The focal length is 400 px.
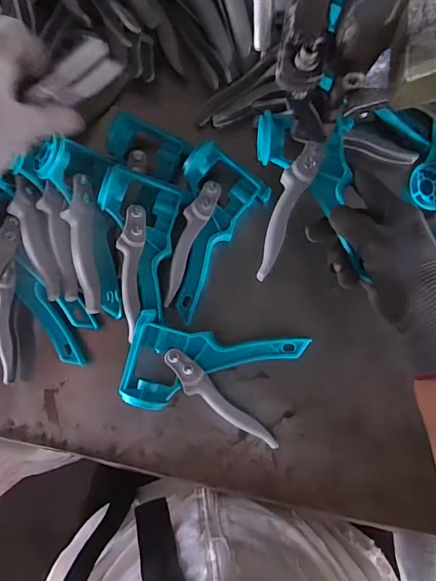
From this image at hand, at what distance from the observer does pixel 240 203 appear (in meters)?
0.399

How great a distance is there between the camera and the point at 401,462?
0.350 metres

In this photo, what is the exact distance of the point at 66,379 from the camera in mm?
398

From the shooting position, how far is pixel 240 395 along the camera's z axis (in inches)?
15.13

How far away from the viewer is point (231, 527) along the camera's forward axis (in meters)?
0.359

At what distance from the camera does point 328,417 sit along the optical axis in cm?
37.7

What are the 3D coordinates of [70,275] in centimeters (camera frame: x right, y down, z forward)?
(-13.9, -1.4, 37.4)

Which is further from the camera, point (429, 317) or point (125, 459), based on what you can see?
point (125, 459)

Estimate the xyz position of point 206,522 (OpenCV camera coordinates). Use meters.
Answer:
(-0.010, 0.213, 0.364)

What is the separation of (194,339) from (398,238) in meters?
0.191

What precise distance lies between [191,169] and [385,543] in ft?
1.552

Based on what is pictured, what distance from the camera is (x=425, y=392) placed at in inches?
11.63

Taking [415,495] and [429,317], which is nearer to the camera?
[429,317]

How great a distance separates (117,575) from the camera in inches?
13.00

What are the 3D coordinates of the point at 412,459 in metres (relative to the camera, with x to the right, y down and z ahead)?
(0.169, 0.148, 0.346)

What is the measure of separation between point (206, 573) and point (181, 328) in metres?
0.198

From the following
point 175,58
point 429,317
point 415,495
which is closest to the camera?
point 429,317

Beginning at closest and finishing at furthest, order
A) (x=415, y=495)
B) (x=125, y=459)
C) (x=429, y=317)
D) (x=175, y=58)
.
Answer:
1. (x=429, y=317)
2. (x=415, y=495)
3. (x=125, y=459)
4. (x=175, y=58)

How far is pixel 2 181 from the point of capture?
37.4 cm

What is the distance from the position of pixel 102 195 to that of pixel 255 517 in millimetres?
330

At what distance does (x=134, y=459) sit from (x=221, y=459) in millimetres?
82

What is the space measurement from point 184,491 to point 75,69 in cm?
40.6

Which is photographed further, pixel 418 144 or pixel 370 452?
pixel 418 144
